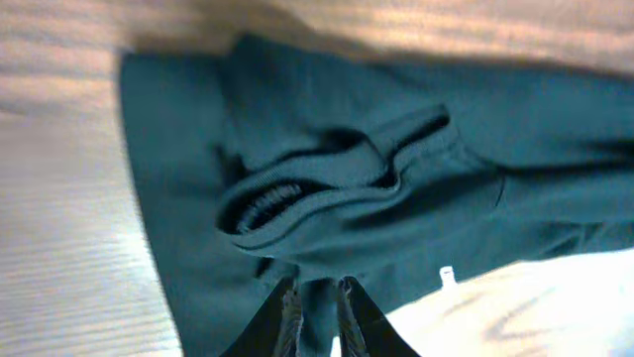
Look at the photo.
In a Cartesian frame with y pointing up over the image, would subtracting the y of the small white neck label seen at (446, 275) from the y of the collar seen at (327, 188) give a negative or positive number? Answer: positive
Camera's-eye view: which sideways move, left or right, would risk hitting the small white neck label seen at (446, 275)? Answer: right
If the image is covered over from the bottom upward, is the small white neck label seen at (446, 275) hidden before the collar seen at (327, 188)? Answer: yes
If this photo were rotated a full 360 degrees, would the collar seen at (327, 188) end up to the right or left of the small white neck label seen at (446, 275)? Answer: left
